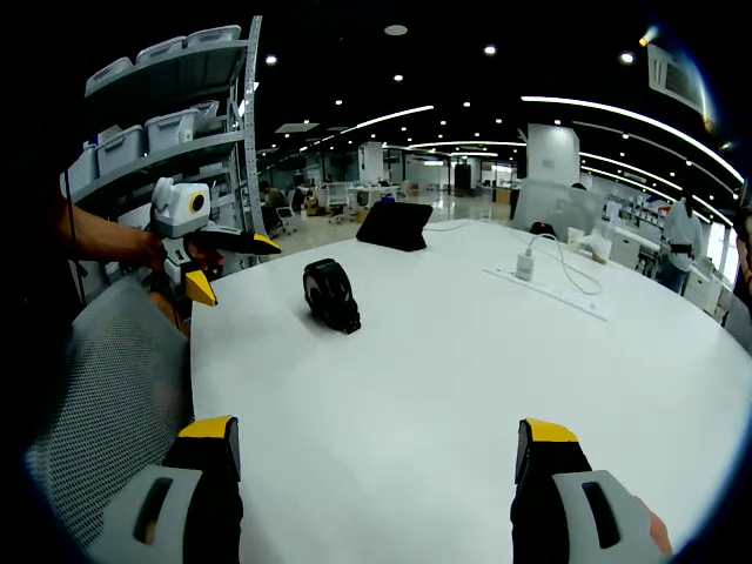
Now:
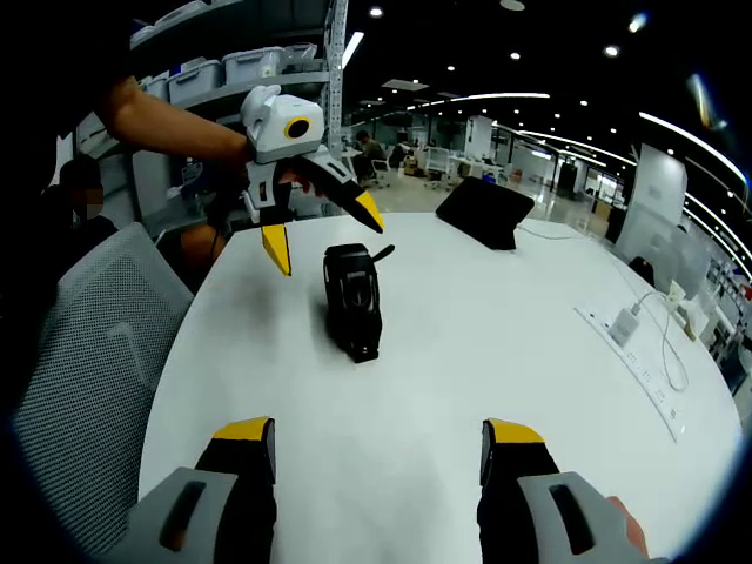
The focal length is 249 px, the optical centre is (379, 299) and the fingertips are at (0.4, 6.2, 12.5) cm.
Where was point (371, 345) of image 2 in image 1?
[355, 319]
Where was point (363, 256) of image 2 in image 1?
[333, 263]
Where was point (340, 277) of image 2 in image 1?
[324, 278]
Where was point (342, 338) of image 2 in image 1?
[333, 321]
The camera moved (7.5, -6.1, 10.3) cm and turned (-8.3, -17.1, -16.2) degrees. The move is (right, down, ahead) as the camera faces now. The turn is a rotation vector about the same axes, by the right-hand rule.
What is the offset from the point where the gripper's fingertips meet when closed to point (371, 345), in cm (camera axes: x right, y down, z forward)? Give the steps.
In image 1: (355, 319)
Lens distortion: small
Corrected for the turn = (355, 319) rotated by (8.3, 17.1, 16.2) degrees = (430, 286)
Shift in x = 430 − 371 = 59 px
Pixels from centre = 430 − 379 = 51 px
Depth = (focal length × move right − pixels from centre × move ahead) / shift = (249 × 7.5 − 51 × 10.3) / 59 = (1867.5 − 525.3) / 59 = 1342.2 / 59 = 22.7 cm
Right of the camera = (x − centre x) × depth / focal length = (371 − 379) × 22.7 / 249 = -0.7 cm
Down from the camera = (y − centre y) × depth / focal length = (345 − 299) × 22.7 / 249 = 4.2 cm
Offset = (right, down, depth) − fingertips = (-0.7, 4.2, 22.7) − (0.4, 6.2, 12.5) = (-1.1, -2.0, 10.2) cm
Between the fingers? no
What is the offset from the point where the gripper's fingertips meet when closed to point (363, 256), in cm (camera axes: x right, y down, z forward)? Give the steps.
In image 1: (333, 263)
Lens distortion: small
Corrected for the turn = (333, 263) rotated by (8.3, 17.1, 16.2) degrees = (424, 224)
Shift in x = 424 − 363 = 61 px
Pixels from centre = 424 − 379 = 45 px
Depth = (focal length × move right − pixels from centre × move ahead) / shift = (249 × 7.5 − 45 × 10.3) / 61 = (1867.5 − 463.5) / 61 = 1404 / 61 = 23.0 cm
Right of the camera = (x − centre x) × depth / focal length = (363 − 379) × 23.0 / 249 = -1.5 cm
Down from the camera = (y − centre y) × depth / focal length = (256 − 299) × 23.0 / 249 = -4.0 cm
Offset = (right, down, depth) − fingertips = (-1.5, -4.0, 23.0) − (0.4, 6.2, 12.5) = (-1.9, -10.2, 10.5) cm
Between the fingers? no
